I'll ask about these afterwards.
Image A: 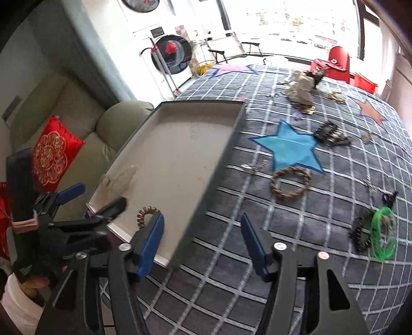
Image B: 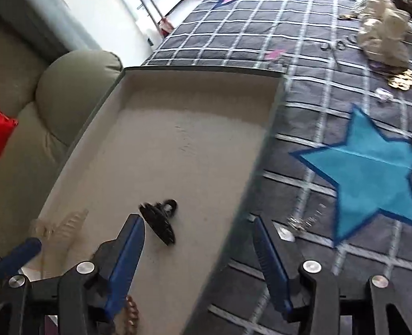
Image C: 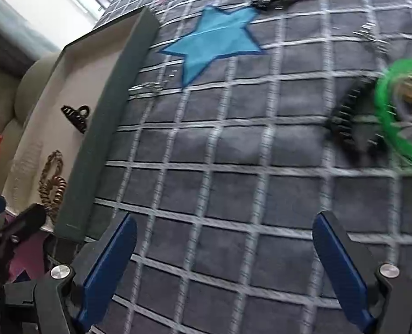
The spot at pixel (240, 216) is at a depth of 7 in.
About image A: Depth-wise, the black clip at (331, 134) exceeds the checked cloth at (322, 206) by 2 in.
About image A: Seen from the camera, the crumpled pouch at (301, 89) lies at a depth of 10 in.
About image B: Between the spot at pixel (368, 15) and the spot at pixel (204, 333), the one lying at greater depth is the spot at pixel (368, 15).
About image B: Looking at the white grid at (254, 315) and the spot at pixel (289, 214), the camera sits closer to the white grid at (254, 315).
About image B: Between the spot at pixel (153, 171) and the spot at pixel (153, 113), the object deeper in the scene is the spot at pixel (153, 113).
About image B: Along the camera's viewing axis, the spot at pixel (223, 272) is 7 in out.
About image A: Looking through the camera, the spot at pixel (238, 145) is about 10 in away.
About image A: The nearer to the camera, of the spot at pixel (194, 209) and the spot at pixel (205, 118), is the spot at pixel (194, 209).
